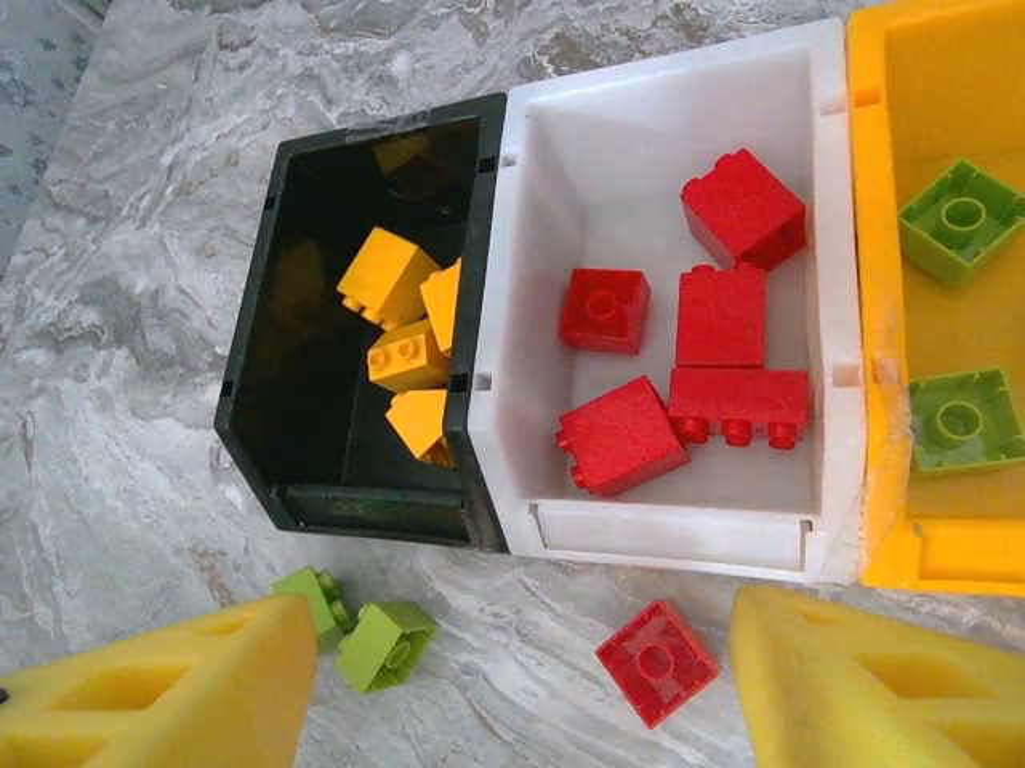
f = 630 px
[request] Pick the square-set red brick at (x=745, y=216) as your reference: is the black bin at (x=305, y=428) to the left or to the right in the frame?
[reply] left
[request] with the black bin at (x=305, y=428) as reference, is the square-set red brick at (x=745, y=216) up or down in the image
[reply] up
